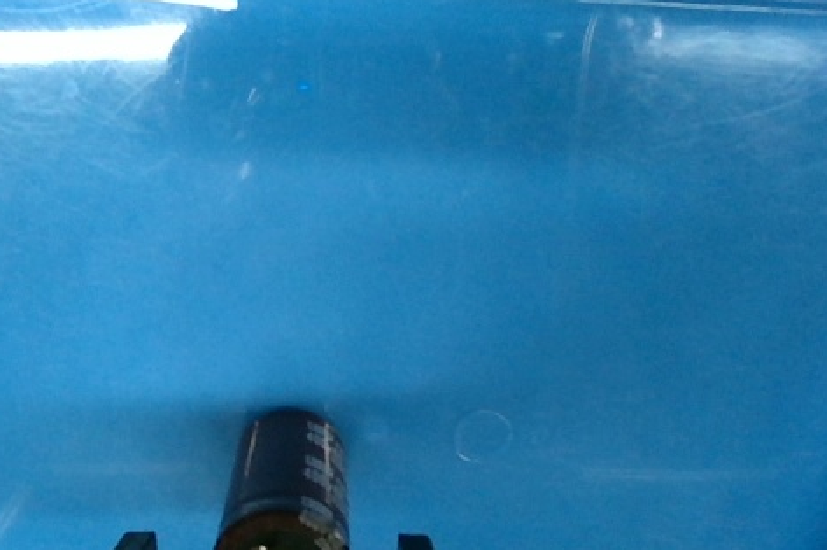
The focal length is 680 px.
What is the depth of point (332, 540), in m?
0.142
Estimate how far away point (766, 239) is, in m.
0.164
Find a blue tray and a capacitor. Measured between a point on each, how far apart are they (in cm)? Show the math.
Blue tray: at (16, 256), depth ≈ 16.6 cm
Capacitor: at (282, 514), depth ≈ 14.2 cm
Offset in the image plane ≈ 8.8 cm
Depth offset = 16.6 - 14.2 = 2.4 cm
Straight-line distance = √(offset in the image plane² + depth offset²) = √(8.8² + 2.4²) = 9.1 cm
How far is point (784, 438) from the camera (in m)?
0.184
